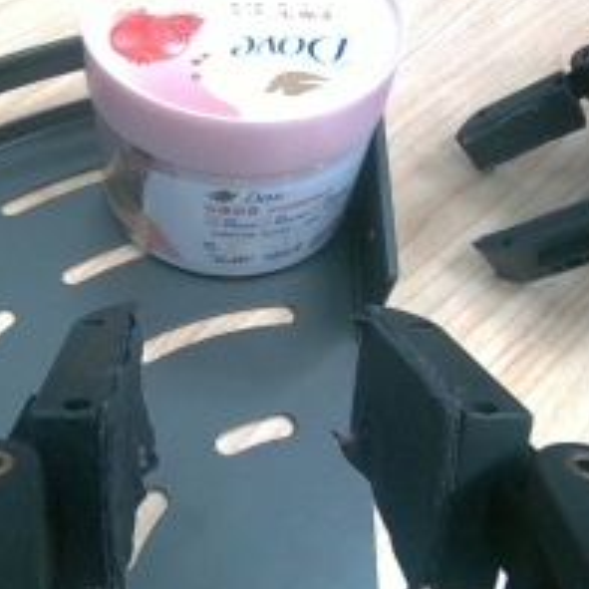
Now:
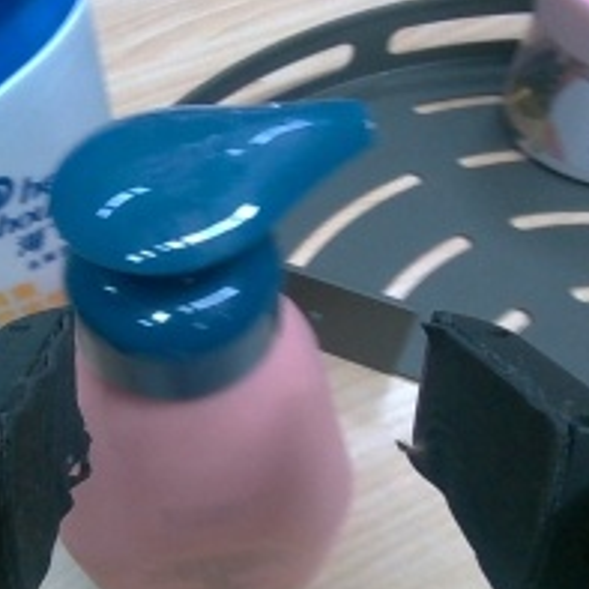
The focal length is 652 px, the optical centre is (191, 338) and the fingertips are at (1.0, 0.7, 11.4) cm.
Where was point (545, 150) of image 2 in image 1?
[157, 247]
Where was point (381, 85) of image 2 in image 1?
out of view
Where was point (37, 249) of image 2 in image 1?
out of view
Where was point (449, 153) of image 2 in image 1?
[51, 267]
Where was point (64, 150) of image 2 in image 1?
out of view
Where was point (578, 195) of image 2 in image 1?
[210, 293]
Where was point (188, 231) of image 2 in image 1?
out of view
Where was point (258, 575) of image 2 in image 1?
out of view
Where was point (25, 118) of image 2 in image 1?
out of view
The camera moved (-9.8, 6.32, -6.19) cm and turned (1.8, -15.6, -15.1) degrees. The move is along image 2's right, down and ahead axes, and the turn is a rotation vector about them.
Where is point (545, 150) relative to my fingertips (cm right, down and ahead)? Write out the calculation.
Same point in image 1: (157, 247)
Lens distortion: small
With the camera's turn undone = (157, 247) rotated by (-1.8, 15.6, 15.1) degrees = (358, 283)
Disparity in x = 358 − 545 = -187 px
Pixels from centre = 358 − 191 = 167 px
Depth = (focal length × move right − pixels from centre × move ahead) / disparity = (652 × (-9.8) − 167 × (-6.19)) / (-187) = (-6389.6 − (-1033.73)) / (-187) = -5355.87 / (-187) = 28.6 cm
Right of the camera ≈ 15.6 cm
Down from the camera ≈ -8.4 cm
Offset = (right, down, depth) − fingertips = (15.6, -8.4, 28.6) − (1.0, 0.7, 11.4) = (14.6, -9.1, 17.2) cm
Is that point where the fingertips would close? no
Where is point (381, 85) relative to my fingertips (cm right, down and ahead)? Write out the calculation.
Same point in image 1: out of view, so can't triangulate
Estimated depth ≈ 32.3 cm
Right of the camera ≈ 9.5 cm
Down from the camera ≈ -12.7 cm
Offset = (right, down, depth) − fingertips = (9.5, -12.7, 32.3) − (1.0, 0.7, 11.4) = (8.5, -13.4, 20.9) cm
Is that point where the fingertips would close? no
